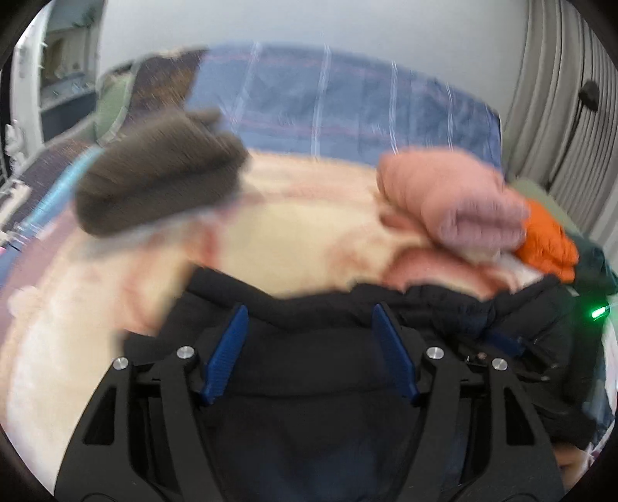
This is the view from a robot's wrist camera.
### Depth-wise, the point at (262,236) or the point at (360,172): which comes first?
The point at (262,236), it seems.

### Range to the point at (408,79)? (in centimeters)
I'd estimate 81.2 cm.

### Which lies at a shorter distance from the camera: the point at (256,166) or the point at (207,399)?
The point at (207,399), it seems.

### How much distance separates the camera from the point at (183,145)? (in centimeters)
Maybe 21.8 cm.

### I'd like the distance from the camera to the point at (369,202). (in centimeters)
The depth is 51.4 cm.

